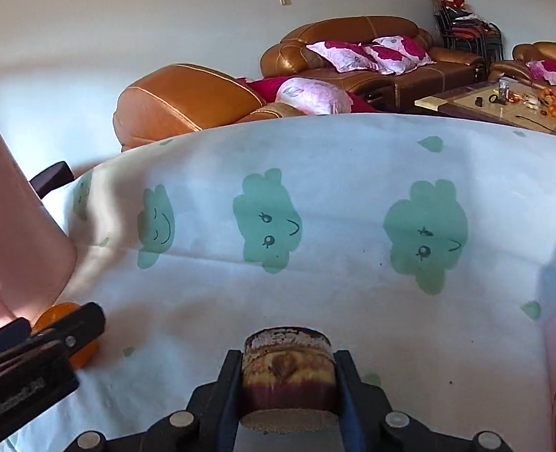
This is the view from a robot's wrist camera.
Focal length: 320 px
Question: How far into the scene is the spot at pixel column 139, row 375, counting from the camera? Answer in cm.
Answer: 14.6

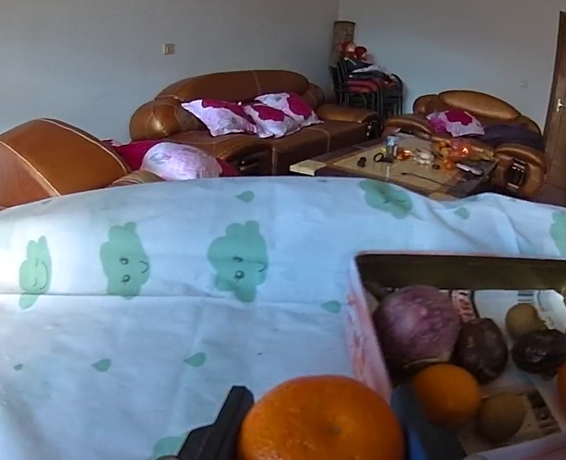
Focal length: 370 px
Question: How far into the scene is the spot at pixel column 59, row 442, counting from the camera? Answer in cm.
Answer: 14.9

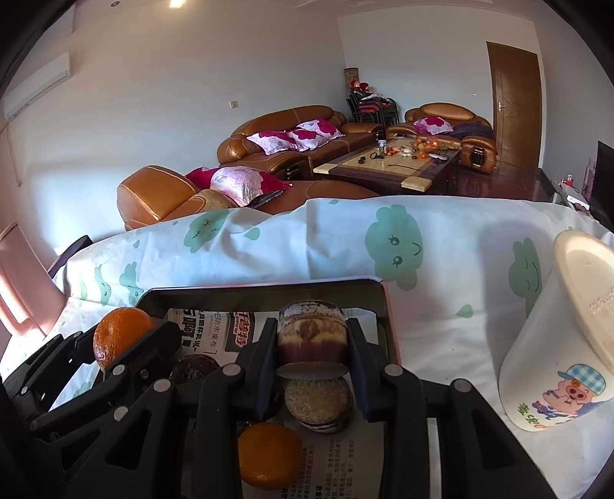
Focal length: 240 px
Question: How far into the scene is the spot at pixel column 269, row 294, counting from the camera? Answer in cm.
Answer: 16.3

